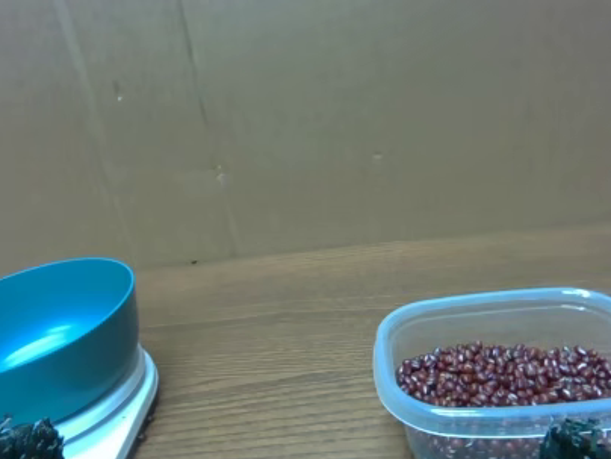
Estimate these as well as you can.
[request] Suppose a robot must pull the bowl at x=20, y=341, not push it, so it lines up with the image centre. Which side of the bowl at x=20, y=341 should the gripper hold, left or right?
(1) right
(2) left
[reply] (1)
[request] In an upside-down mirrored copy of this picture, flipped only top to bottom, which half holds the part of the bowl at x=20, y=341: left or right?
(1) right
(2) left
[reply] (2)
